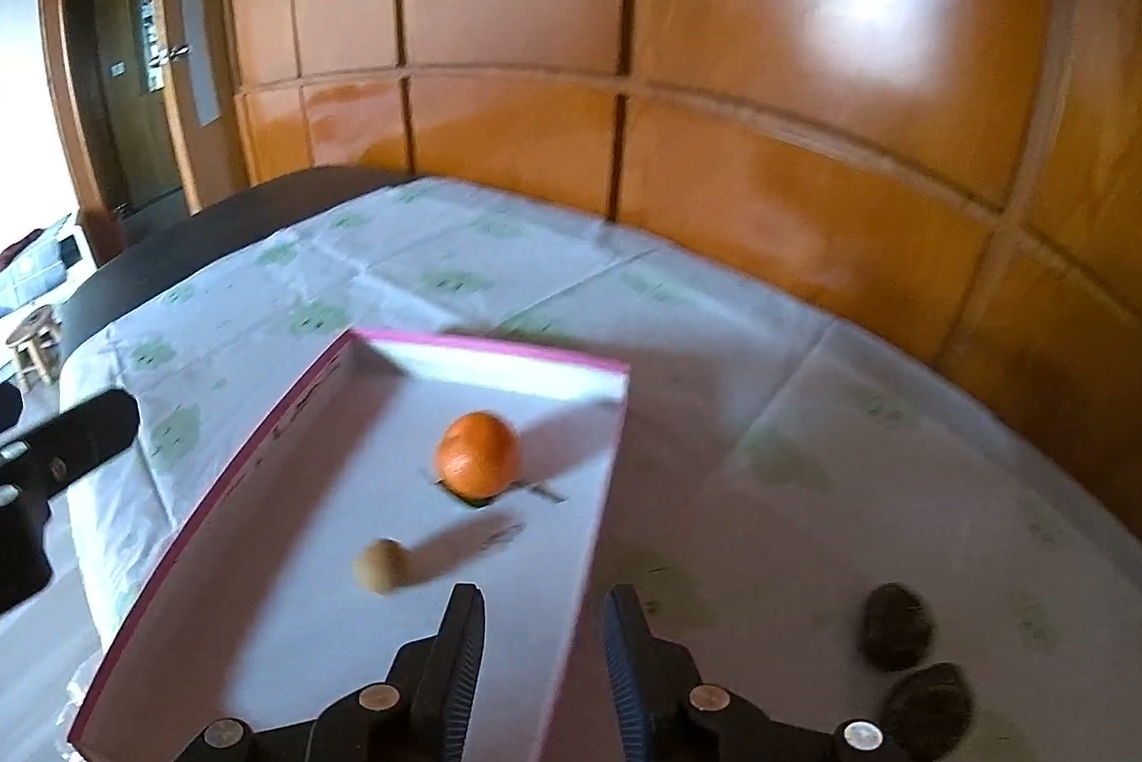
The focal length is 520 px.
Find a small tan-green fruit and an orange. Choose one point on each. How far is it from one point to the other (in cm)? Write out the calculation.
Small tan-green fruit: pixel (381, 564), depth ≈ 21.8 cm
Orange: pixel (475, 452), depth ≈ 23.8 cm
Offset in the image plane ≈ 6.3 cm
Depth offset = 23.8 - 21.8 = 2.0 cm
Straight-line distance = sqrt(offset in the image plane^2 + depth offset^2) = sqrt(6.3^2 + 2.0^2) = 6.6 cm
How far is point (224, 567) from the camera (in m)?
0.22
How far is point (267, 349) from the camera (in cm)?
36.1
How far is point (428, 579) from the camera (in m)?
0.23
